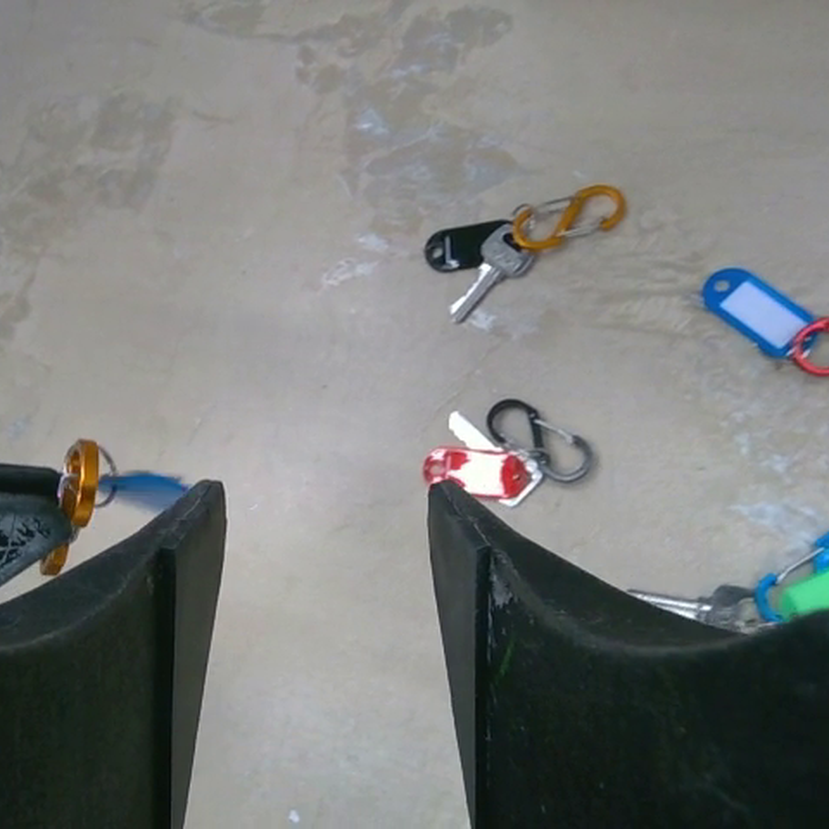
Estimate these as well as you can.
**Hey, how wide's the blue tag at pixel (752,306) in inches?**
0.9

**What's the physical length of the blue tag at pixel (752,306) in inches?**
1.6

